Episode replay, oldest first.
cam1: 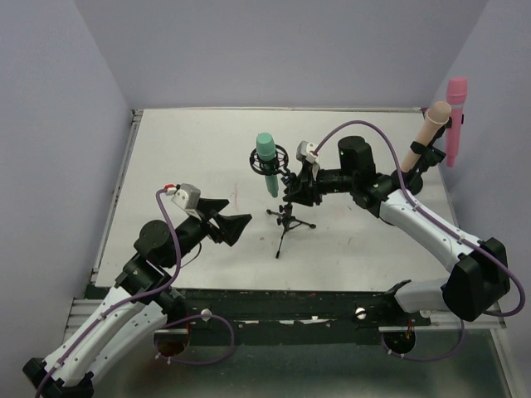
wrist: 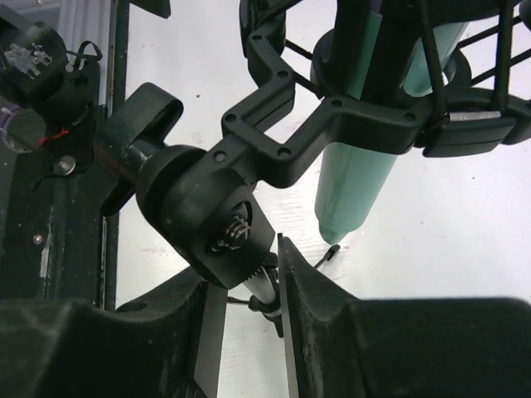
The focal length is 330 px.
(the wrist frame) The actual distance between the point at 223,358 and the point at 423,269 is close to 9.0 inches.
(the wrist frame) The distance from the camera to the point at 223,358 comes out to 13.1 inches.
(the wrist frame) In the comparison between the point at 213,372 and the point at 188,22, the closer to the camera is the point at 213,372.
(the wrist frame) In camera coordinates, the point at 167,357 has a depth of 2.1 inches.
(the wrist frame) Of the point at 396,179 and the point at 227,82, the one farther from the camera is the point at 227,82.
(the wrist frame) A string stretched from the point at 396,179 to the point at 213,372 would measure 13.6 inches.
